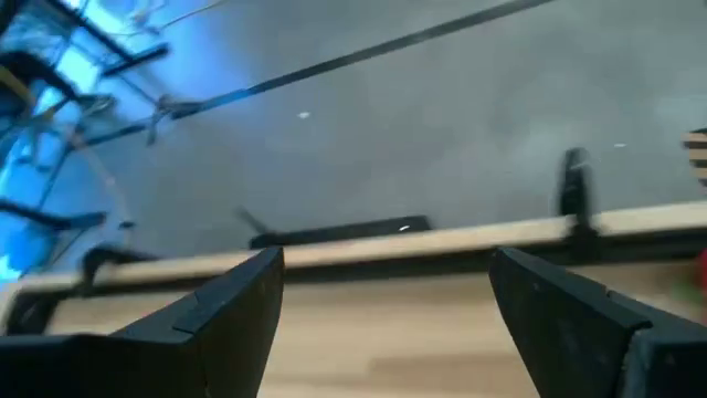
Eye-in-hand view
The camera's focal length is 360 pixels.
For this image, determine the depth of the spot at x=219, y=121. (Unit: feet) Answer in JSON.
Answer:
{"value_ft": 6.8}
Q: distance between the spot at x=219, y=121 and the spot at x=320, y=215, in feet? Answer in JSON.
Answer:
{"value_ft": 3.3}
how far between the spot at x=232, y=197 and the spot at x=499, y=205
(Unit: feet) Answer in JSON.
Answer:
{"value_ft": 4.0}
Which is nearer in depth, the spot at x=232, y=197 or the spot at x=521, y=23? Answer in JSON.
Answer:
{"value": "spot at x=521, y=23"}
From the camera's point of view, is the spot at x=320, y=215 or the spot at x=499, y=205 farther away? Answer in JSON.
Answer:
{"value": "spot at x=320, y=215"}
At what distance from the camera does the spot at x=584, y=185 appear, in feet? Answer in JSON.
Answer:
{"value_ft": 0.9}
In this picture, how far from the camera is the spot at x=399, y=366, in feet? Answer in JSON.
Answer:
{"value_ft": 1.0}
